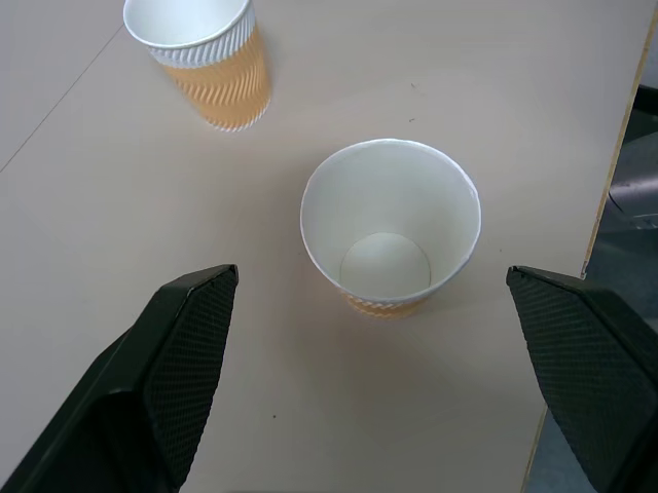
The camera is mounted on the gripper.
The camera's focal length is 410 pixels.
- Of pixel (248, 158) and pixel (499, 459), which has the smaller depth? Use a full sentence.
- Of pixel (248, 158) and pixel (499, 459), the camera is closer to pixel (499, 459).
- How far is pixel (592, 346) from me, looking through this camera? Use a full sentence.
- The camera is separated from pixel (592, 346) by 7.0 cm.
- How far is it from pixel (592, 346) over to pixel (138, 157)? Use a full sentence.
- The actual distance between pixel (592, 346) and pixel (138, 157) is close to 30.9 cm.
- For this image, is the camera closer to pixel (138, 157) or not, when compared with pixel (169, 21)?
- nope
